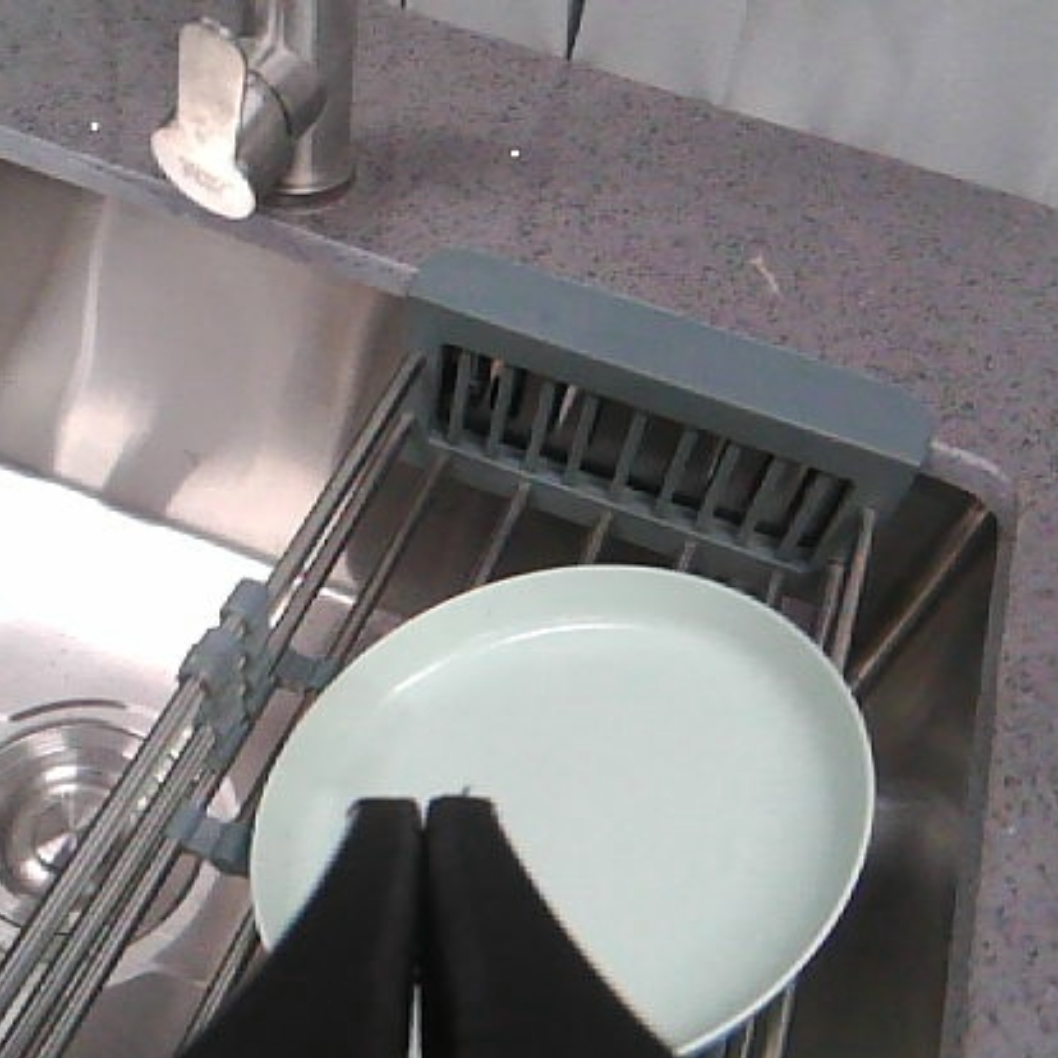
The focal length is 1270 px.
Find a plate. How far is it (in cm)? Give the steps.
Location: (665, 747)
Opposite edges: (307, 715), (861, 859)
Apparent span = √((861 - 307)² + (859 - 715)²) = 572 px
Physical span ≈ 17.7 cm
Depth = focal length · physical span / apparent span = 1270 · 17.7 / 572 = 39.3 cm
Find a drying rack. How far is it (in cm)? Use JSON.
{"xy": [619, 428], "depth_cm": 48.8}
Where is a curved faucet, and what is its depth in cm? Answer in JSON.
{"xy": [256, 129], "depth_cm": 42.3}
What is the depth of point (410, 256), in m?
0.483
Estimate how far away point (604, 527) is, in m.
0.500
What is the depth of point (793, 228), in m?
0.523
